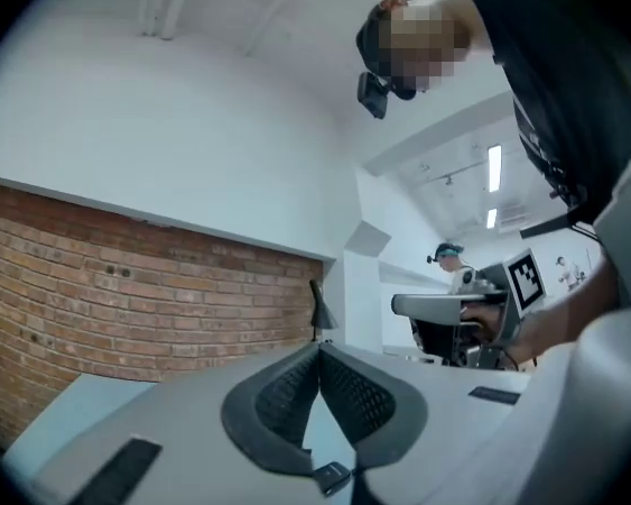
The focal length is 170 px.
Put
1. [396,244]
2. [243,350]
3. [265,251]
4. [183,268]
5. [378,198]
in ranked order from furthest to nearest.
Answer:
[396,244]
[378,198]
[265,251]
[243,350]
[183,268]

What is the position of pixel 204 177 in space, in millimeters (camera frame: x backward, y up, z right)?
(-631, 329, -483)

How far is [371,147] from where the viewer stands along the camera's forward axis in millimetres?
1151

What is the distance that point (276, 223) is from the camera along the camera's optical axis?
2.731 ft

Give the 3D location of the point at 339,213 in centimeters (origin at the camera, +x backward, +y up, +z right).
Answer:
(-111.7, 26.1, 15.8)

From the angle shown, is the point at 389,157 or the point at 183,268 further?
the point at 389,157

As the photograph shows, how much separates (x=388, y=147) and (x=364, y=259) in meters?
0.818

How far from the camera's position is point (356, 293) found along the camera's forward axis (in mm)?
1037

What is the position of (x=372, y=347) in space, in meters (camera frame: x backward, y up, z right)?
(-1.031, -0.648, 0.392)

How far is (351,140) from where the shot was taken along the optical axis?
1327 mm

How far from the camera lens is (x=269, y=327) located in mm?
820

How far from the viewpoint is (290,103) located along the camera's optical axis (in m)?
1.146

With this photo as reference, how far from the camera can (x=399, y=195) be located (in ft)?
7.472

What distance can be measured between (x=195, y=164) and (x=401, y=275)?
7.240 ft

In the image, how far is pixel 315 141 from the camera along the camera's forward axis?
1219mm

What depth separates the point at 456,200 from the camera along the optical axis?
303.8 cm

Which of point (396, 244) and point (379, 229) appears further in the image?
point (396, 244)

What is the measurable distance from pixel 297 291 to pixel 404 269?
138.1 cm

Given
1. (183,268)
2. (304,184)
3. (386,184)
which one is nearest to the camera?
(183,268)

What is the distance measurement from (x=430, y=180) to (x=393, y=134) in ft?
6.897

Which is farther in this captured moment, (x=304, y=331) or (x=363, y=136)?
(x=363, y=136)

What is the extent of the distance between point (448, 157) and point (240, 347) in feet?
10.796

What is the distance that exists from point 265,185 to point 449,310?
0.898m
